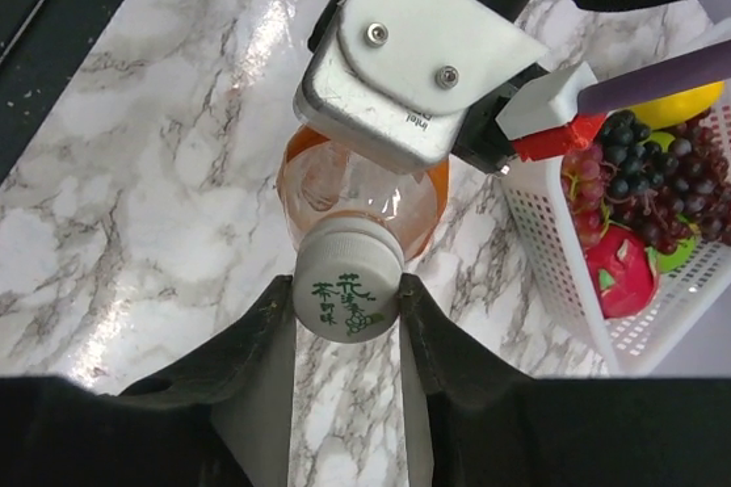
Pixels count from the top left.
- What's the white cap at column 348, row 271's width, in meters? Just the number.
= 0.027
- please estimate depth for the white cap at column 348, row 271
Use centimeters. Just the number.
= 13.2
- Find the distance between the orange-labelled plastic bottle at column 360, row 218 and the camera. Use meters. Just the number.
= 0.144
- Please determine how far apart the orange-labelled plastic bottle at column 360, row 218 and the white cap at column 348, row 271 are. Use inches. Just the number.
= 0.7
